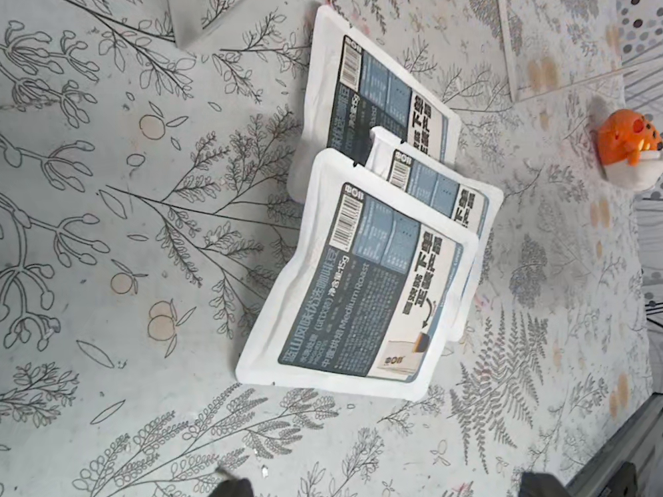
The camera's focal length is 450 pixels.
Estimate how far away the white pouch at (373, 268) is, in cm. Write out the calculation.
Actual size ≈ 9.7 cm
Edges: (327, 390), (402, 192)
Apparent size = √((402 − 327)² + (390 − 192)²) = 212 px
Depth = focal length × actual size / apparent size = 450 × 9.7 / 212 = 20.6 cm
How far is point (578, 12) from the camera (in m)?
0.534
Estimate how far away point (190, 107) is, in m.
0.181
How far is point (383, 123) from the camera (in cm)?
24.9
